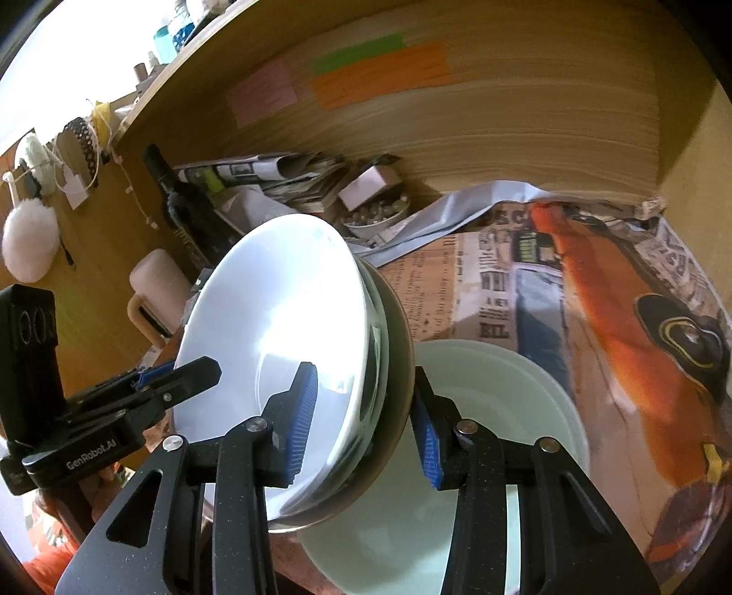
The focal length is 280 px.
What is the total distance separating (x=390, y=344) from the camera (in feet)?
0.32

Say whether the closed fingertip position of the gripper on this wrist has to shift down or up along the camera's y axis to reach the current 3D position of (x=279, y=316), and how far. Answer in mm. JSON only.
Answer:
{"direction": "up", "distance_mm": 28}

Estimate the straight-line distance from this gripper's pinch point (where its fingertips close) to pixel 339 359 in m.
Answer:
0.02

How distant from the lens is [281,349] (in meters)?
0.17

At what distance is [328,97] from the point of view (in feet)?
1.14

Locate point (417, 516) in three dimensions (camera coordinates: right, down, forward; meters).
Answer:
(0.038, 0.138, 0.141)

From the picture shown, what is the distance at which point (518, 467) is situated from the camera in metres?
0.06

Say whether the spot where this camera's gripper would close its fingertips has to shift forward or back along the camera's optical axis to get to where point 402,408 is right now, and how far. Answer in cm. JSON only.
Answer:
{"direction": "back", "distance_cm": 3.7}

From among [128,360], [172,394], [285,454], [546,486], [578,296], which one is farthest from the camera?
[128,360]

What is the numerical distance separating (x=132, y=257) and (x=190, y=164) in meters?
0.18

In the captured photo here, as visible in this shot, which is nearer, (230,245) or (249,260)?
(249,260)

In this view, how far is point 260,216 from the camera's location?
37.7 centimetres

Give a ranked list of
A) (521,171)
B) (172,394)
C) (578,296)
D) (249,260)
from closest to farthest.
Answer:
(172,394)
(249,260)
(578,296)
(521,171)

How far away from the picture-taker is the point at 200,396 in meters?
0.15

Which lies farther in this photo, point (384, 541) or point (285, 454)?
point (384, 541)

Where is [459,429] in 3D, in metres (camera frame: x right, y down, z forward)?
(0.030, 0.038, 0.076)

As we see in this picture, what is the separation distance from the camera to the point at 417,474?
0.534 feet

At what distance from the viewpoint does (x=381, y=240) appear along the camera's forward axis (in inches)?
14.89

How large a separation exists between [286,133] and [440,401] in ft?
1.60

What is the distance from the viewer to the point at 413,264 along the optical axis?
13.66 inches

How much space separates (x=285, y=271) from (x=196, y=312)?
0.227 ft

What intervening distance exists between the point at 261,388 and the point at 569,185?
0.45m

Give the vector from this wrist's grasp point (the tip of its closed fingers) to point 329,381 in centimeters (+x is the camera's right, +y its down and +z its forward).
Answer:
(-1.6, 0.3, 0.9)

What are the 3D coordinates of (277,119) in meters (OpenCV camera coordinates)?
(-0.142, -0.317, 0.399)

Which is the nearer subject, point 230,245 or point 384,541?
point 384,541

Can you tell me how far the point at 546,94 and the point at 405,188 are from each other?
0.27 metres

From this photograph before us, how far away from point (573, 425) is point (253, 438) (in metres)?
0.18
